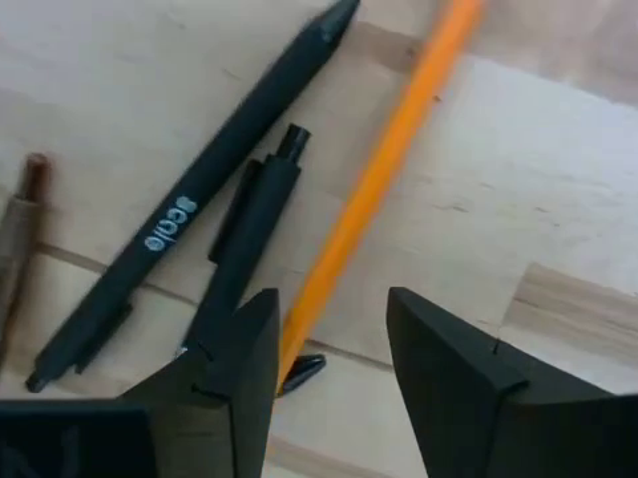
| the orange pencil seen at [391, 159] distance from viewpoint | 11 centimetres |
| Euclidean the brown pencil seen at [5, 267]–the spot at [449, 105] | 13 centimetres |
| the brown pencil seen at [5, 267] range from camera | 12 centimetres |
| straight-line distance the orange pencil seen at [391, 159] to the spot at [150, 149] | 7 centimetres |
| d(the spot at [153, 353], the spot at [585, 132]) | 14 centimetres |
